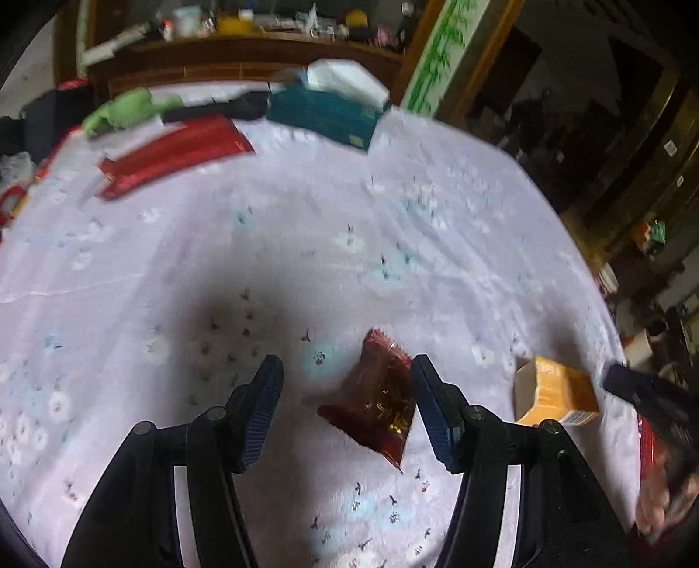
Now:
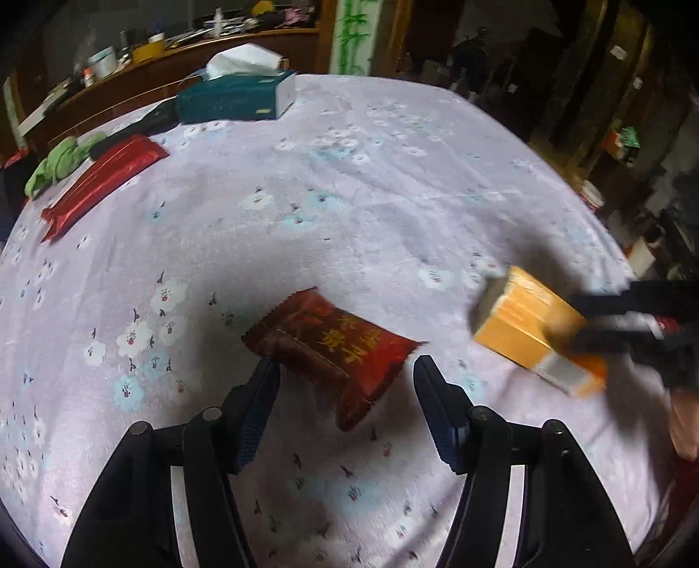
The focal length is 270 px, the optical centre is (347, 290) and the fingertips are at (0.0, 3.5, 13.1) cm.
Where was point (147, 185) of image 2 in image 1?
[230, 179]
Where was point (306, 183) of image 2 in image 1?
[394, 237]
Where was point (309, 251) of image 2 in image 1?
[395, 310]
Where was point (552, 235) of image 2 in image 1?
[573, 331]
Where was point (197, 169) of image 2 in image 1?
[288, 182]
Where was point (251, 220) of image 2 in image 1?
[345, 263]
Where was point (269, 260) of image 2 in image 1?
[361, 310]
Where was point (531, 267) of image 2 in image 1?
[553, 359]
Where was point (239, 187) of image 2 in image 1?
[331, 219]
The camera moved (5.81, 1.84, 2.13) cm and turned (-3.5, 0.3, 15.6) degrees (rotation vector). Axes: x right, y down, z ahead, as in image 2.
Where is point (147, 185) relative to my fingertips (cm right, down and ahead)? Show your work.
Same point in image 1: (230, 179)
Lens distortion: too large to triangulate
Estimated depth ≈ 19.3 cm
Right of the camera ≈ -19.6 cm
Down from the camera ≈ -10.3 cm
From the fingertips = (right, down, depth) - fingertips = (-19.6, -10.3, 19.3) - (0.0, 3.5, 13.1) = (-19.6, -13.8, 6.2) cm
Is that point where the fingertips would close? no
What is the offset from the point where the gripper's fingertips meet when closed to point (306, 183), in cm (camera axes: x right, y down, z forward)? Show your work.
Same point in image 1: (394, 237)
Lens distortion: small
With the camera's turn undone = (394, 237) rotated by (3.5, -0.3, -15.6) degrees = (375, 209)
Disparity in x = 375 - 306 = 69 px
Pixels from centre = 375 - 347 = 28 px
Depth = (focal length · move right - pixels from centre · move ahead) / disparity = (270 · 5.81 - 28 · 2.13) / 69 = (1568.7 - 59.64) / 69 = 1509.06 / 69 = 21.9 cm
Right of the camera ≈ -3.6 cm
Down from the camera ≈ -9.3 cm
From the fingertips = (right, down, depth) - fingertips = (-3.6, -9.3, 21.9) - (0.0, 3.5, 13.1) = (-3.6, -12.8, 8.8) cm
Is that point where the fingertips would close? no
